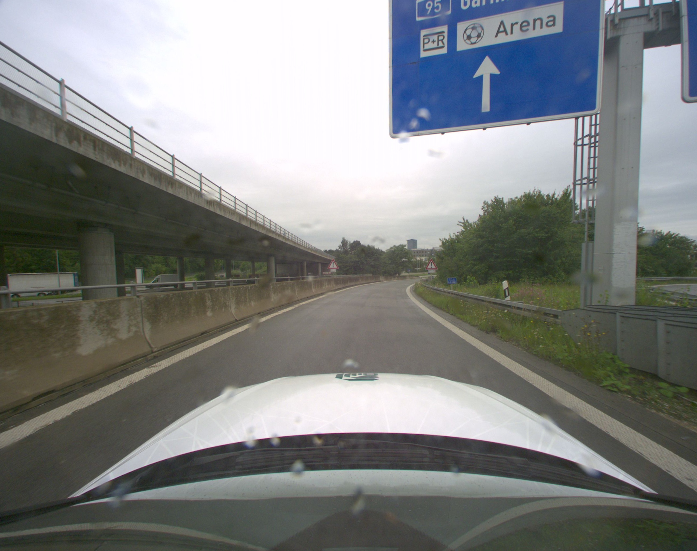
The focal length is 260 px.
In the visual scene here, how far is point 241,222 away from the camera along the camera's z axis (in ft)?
62.3

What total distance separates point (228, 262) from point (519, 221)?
5700 centimetres

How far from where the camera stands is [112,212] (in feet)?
40.5

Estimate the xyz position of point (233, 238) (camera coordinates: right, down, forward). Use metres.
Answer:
(-12.00, -3.48, 26.09)

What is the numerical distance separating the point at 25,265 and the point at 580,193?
8813 cm

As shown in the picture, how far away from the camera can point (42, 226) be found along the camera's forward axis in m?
16.0

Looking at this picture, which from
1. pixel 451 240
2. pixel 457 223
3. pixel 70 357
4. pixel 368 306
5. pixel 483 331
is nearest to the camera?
pixel 70 357

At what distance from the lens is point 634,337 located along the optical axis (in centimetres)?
388

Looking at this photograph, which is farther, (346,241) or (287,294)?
(346,241)

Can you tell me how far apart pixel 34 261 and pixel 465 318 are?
3411 inches

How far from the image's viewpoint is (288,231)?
1446 inches

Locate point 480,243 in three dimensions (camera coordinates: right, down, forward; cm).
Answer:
(1031, -244, 2120)

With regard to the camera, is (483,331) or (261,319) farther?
(261,319)

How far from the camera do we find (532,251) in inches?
746

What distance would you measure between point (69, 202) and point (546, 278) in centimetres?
2645

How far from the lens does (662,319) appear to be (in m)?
3.49

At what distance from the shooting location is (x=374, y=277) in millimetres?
42889

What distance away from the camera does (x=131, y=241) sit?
23082mm

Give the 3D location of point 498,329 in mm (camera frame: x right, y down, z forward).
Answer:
(3678, 1395, 6626)

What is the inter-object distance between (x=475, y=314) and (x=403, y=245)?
65555 mm

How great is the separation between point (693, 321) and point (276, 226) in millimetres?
30539

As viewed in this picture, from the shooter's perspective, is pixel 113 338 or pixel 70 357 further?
pixel 113 338

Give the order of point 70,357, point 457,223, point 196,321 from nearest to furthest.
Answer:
1. point 70,357
2. point 196,321
3. point 457,223
